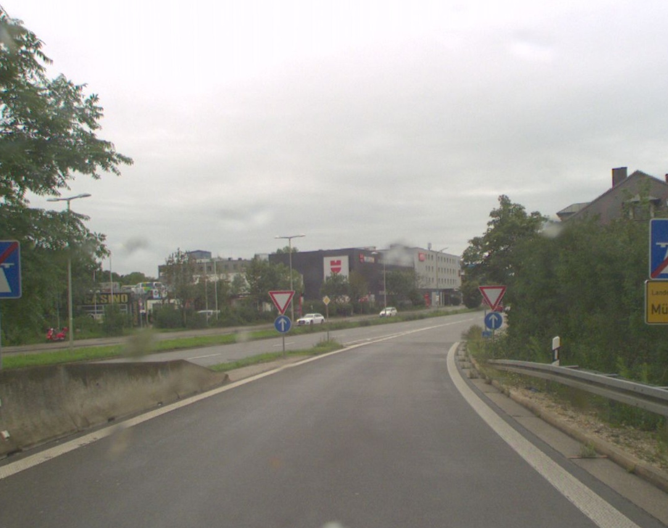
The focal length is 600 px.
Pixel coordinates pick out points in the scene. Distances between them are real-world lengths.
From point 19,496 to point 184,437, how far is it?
2.87m

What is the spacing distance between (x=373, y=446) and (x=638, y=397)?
340 cm

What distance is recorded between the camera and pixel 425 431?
8.52m

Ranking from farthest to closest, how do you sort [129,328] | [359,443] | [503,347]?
[129,328], [503,347], [359,443]

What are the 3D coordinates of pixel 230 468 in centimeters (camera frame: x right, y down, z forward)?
(-111, 217, 622)

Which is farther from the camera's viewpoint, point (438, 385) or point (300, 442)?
point (438, 385)

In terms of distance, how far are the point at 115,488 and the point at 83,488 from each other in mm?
306

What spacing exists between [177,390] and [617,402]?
8.48 meters

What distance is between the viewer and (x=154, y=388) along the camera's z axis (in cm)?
1153

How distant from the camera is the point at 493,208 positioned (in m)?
24.4

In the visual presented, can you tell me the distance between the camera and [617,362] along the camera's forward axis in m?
12.9

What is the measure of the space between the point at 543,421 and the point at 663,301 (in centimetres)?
253

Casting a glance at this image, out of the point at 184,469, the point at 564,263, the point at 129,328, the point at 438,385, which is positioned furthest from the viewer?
the point at 129,328

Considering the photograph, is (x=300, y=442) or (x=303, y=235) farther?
(x=303, y=235)

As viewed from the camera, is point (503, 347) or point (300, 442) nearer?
point (300, 442)

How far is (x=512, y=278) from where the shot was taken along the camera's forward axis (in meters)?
23.4

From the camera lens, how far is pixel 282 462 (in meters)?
6.58

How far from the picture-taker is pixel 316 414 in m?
10.1

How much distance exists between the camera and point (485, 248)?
25547mm

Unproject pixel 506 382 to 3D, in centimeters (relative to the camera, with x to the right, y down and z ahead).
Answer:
(425, 292, 1452)

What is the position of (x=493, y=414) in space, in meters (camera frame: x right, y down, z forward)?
(2.74, 2.58, 10.06)

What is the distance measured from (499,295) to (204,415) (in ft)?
56.8

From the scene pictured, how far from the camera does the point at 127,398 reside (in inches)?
410
